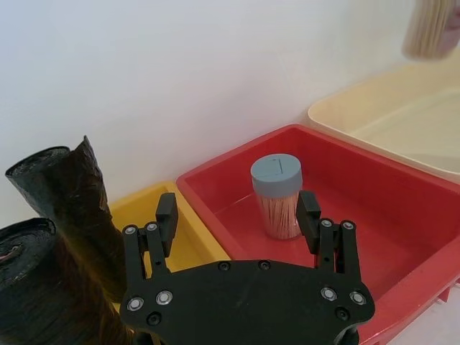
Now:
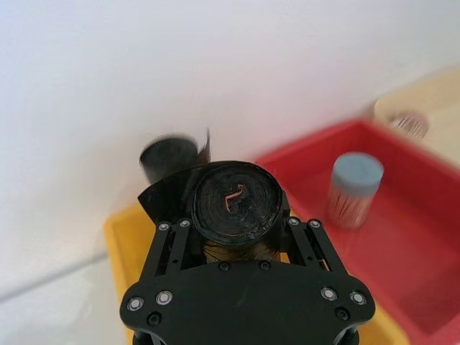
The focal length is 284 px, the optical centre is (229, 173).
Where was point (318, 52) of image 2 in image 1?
[222, 59]
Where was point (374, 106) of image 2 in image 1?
[307, 111]
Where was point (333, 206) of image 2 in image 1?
[262, 213]
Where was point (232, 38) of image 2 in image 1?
[117, 50]
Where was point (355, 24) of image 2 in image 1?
[258, 29]
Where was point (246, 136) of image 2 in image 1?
[163, 151]
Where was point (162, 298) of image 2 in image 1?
on the gripper
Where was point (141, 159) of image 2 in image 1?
[7, 170]
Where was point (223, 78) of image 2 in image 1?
[116, 90]
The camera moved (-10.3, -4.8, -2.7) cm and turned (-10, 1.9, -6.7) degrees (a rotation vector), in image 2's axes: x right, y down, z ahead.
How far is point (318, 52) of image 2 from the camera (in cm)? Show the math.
Same point in image 1: (222, 59)
Lens distortion: small
With the camera's turn undone = (222, 59) rotated by (10, -1.9, 6.7) degrees = (229, -4)
Parallax in x = 229 - 318 = -89 px
Pixels from centre = 229 - 229 = 0 px
Depth = (focal length × move right - pixels from centre × move ahead) / parallax = (284 × (-10.3) - 0 × (-2.7)) / (-89) = (-2925.2 - 0) / (-89) = -2925.2 / (-89) = 32.9 cm
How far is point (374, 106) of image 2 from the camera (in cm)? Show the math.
Same point in image 1: (307, 111)
Lens distortion: small
With the camera's turn undone = (307, 111) rotated by (10, -1.9, 6.7) degrees = (311, 67)
Parallax in x = 311 - 374 = -63 px
Pixels from centre = 311 - 229 = 82 px
Depth = (focal length × move right - pixels from centre × move ahead) / parallax = (284 × (-10.3) - 82 × (-2.7)) / (-63) = (-2925.2 - (-221.4)) / (-63) = -2703.8 / (-63) = 42.9 cm
